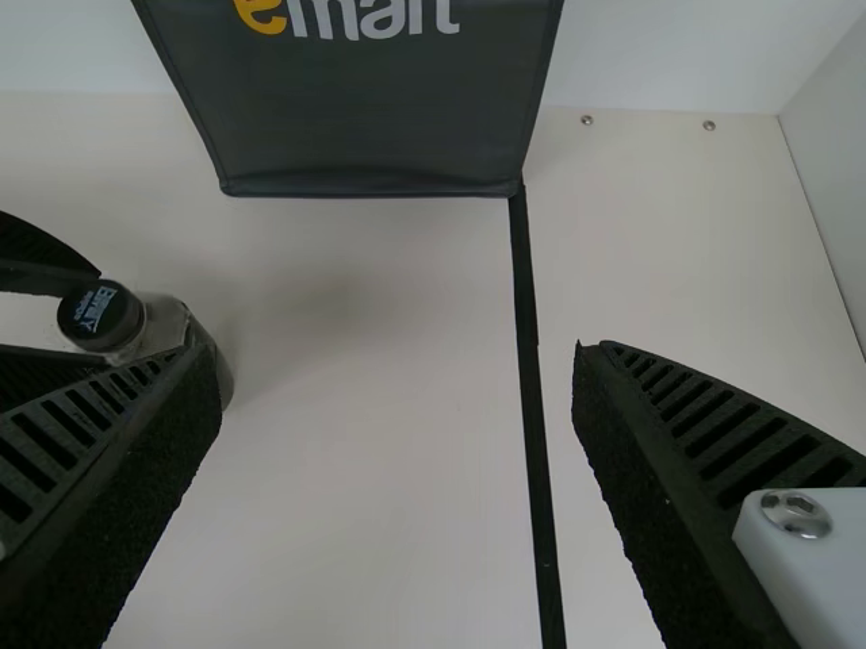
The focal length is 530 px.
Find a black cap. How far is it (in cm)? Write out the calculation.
Location: (100, 317)
Endpoints: (74, 289), (126, 342)
Size in pixels = sqrt((126 - 74)^2 + (342 - 289)^2) = 74 px
Physical size: about 4.0 cm
Distance from the camera = focal length * physical size / size in pixels = 530 * 4.0 / 74 = 28.6 cm
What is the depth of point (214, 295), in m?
0.48
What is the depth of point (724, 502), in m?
0.07
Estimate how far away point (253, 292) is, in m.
0.48
